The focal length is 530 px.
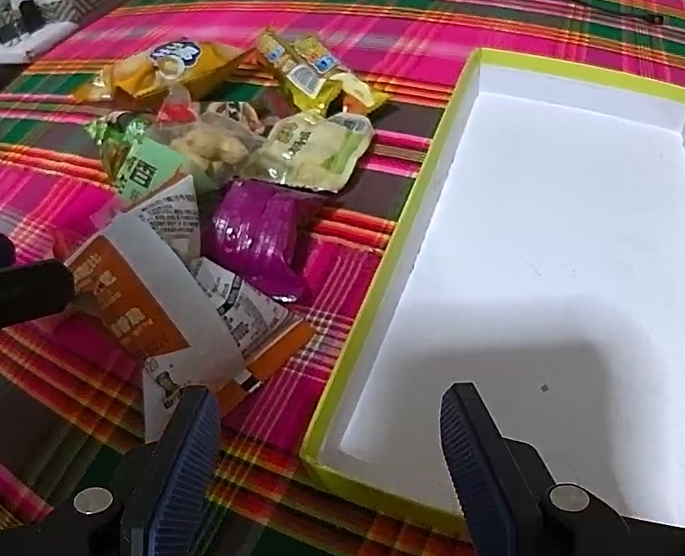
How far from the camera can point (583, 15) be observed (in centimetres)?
42.5

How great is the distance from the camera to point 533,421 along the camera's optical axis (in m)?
0.187

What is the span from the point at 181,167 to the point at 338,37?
0.834 feet

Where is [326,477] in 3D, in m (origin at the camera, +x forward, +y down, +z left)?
(0.161, 0.064, 0.005)

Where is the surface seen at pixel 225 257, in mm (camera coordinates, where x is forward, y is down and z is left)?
(232, -9, 52)

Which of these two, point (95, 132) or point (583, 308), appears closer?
point (583, 308)

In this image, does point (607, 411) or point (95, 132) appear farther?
point (95, 132)

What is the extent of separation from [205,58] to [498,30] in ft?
0.813

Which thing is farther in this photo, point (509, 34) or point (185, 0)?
point (185, 0)

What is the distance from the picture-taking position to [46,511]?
182 millimetres

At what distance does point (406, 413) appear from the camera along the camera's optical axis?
0.196 meters

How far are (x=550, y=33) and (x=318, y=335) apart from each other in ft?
1.144

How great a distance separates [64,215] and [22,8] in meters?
0.527

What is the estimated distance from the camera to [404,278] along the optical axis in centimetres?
23.1

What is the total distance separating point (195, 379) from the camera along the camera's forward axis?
18.9 centimetres

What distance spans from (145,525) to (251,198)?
0.184 m

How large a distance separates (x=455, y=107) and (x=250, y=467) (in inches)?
8.33

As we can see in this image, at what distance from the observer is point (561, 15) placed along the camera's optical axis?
1.399 feet

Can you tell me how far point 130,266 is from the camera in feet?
0.579

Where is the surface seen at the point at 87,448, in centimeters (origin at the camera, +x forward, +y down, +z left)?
(20.1, 7.4, 10.9)

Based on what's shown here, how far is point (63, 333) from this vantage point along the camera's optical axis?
0.799ft

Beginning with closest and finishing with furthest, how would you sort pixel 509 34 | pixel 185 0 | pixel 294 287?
pixel 294 287
pixel 509 34
pixel 185 0

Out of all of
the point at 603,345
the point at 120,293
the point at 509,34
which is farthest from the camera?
the point at 509,34
